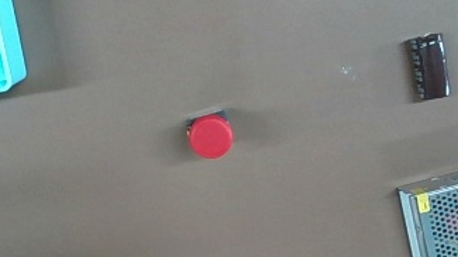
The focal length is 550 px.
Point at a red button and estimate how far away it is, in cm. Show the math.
Pixel: (211, 135)
Opposite edges: (188, 136), (232, 136)
Span in the image = 232 - 188 = 44 px
Physical span: about 3.8 cm
Depth = focal length * physical span / span in the image = 550 * 3.8 / 44 = 47.5 cm
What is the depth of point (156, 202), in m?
0.569
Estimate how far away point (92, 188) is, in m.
0.567
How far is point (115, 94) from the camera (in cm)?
55.1
